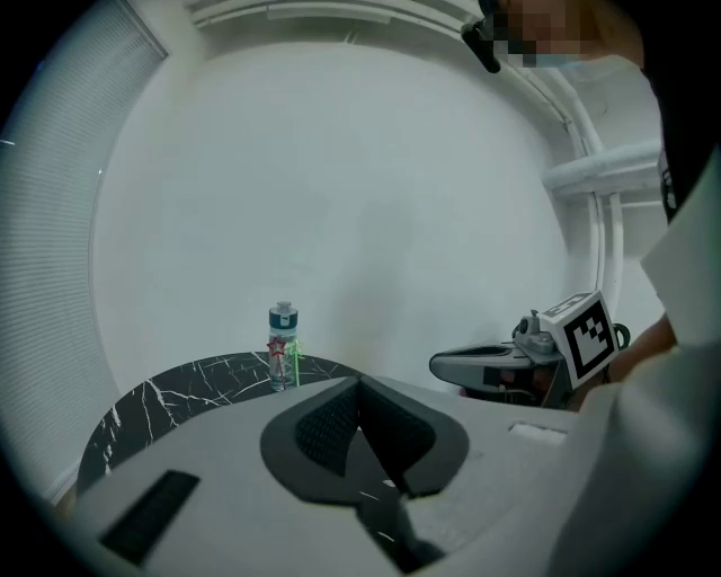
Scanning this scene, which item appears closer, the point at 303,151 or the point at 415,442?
the point at 415,442

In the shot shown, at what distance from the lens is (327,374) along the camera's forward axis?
542 millimetres

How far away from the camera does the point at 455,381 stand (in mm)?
150

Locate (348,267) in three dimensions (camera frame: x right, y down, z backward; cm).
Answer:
(-4.5, -9.1, -70.3)

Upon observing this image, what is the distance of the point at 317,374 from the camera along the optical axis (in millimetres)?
531

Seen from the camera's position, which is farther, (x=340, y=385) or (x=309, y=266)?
(x=309, y=266)

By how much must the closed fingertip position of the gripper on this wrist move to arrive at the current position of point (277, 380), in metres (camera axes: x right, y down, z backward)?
(-0.220, 0.184, -0.278)

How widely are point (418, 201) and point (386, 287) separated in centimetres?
42.9

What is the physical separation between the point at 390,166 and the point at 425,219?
0.964 ft

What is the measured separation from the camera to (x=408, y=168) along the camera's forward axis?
2.241 feet

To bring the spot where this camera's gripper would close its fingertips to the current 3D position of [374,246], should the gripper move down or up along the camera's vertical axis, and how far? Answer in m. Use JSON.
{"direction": "up", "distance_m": 0.237}

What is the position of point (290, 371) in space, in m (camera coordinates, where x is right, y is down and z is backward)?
(-0.180, 0.214, -0.401)

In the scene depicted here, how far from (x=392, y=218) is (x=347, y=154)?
35.5 centimetres

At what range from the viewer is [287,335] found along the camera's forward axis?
0.38m

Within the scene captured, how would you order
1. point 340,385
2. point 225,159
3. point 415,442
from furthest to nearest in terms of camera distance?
1. point 225,159
2. point 340,385
3. point 415,442

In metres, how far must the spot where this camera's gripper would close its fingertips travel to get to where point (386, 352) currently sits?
0.71

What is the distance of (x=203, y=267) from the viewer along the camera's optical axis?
1.931 ft

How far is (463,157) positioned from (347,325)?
108.1cm

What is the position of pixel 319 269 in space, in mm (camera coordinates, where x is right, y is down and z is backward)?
(-165, -81, -690)

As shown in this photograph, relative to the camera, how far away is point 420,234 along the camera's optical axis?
2.383 feet

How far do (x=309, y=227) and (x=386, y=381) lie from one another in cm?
68.5

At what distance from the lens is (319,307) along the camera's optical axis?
2.317ft

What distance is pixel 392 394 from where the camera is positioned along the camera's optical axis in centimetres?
7.6

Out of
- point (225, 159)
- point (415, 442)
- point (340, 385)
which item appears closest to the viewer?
point (415, 442)

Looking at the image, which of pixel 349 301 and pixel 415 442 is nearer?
pixel 415 442

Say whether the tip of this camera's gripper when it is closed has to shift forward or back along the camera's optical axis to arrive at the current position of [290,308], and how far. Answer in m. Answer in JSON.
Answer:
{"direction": "forward", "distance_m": 0.278}

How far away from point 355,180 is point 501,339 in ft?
4.01
